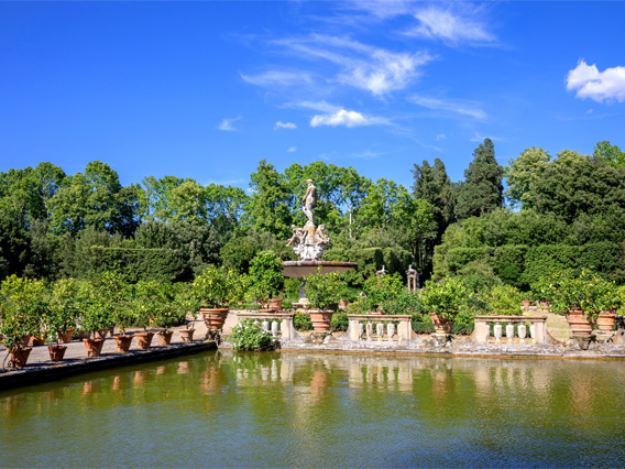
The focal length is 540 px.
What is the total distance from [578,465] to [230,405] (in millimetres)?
5084

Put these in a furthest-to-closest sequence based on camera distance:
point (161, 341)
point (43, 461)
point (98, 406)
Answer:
point (161, 341)
point (98, 406)
point (43, 461)

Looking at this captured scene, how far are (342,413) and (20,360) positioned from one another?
22.7 feet

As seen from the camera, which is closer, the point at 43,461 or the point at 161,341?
the point at 43,461

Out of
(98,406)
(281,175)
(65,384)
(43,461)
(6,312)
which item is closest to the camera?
(43,461)

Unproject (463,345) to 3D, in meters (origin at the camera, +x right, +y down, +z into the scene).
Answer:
(3.88, 2.83, 13.73)

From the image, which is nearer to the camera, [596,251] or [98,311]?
[98,311]

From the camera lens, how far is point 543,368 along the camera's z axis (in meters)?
11.9

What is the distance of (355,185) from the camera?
5066cm

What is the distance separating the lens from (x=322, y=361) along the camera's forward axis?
1326 cm

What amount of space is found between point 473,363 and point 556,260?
22.3 meters

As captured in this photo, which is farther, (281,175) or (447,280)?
(281,175)

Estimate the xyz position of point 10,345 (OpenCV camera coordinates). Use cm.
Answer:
(-609, 223, 1081)

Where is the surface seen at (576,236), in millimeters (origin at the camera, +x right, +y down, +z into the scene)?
(16393, 105, 33344)

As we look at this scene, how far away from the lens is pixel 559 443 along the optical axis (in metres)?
6.69

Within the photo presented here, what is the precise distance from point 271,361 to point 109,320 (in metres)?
4.39

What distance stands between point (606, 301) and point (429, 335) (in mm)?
4856

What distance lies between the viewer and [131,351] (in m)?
13.6

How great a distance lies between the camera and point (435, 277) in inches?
1698

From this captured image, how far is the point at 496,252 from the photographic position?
33406 millimetres

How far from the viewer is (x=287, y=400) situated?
9.02m

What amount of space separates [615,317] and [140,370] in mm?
11705

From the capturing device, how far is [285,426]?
294 inches
